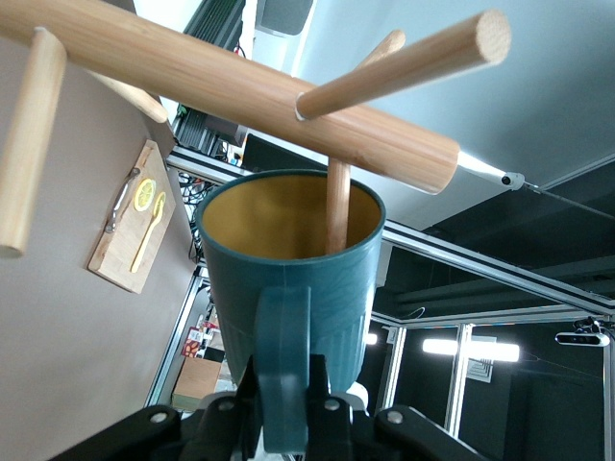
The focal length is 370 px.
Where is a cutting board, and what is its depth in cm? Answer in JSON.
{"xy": [113, 254], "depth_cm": 61.5}
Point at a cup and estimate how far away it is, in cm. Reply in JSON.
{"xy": [291, 302], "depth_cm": 12.3}
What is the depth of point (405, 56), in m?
0.09
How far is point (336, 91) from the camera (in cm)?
11.4
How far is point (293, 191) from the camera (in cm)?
19.0
